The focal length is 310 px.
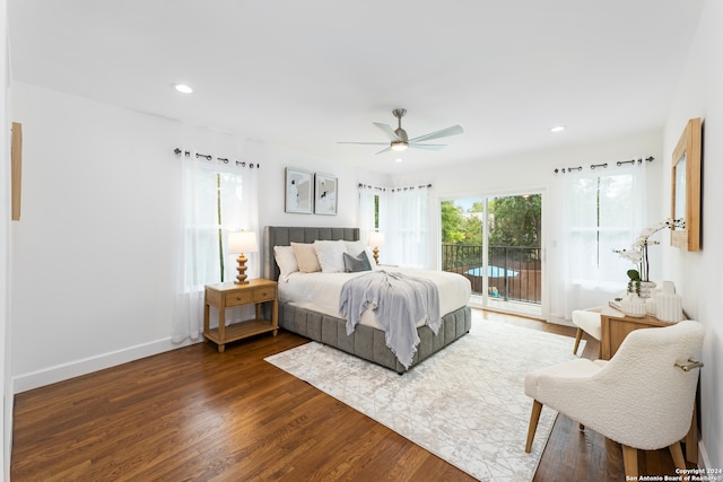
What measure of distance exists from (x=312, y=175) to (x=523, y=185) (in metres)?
3.21

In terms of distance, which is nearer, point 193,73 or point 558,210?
point 193,73

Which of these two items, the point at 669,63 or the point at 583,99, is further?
the point at 583,99

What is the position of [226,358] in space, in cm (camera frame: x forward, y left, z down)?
(322, 139, 121)

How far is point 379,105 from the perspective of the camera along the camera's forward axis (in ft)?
9.73

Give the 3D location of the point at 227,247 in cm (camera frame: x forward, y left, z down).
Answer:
(382, 164, 8)

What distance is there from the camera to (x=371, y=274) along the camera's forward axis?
11.6ft

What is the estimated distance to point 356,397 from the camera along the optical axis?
2.47 metres

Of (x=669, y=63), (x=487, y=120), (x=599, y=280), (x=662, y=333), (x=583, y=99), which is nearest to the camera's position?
(x=662, y=333)

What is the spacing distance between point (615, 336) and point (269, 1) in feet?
9.57

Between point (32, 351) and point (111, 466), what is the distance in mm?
1617

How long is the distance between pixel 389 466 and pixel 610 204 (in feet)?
13.4

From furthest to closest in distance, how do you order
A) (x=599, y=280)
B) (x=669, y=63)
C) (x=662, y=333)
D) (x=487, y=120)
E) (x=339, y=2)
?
1. (x=599, y=280)
2. (x=487, y=120)
3. (x=669, y=63)
4. (x=339, y=2)
5. (x=662, y=333)

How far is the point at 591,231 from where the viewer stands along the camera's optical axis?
4.11 metres

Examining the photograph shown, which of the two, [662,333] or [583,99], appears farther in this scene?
[583,99]

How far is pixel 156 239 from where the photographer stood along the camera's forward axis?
332 cm

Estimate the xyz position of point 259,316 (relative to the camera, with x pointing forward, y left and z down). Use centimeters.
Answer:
(411, 134, 99)

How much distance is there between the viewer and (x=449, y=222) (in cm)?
575

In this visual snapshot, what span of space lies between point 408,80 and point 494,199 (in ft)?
10.7

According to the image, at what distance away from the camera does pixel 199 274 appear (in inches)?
143

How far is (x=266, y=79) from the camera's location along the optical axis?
8.24ft

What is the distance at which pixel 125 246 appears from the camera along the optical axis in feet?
10.2

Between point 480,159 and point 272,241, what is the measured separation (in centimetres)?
351
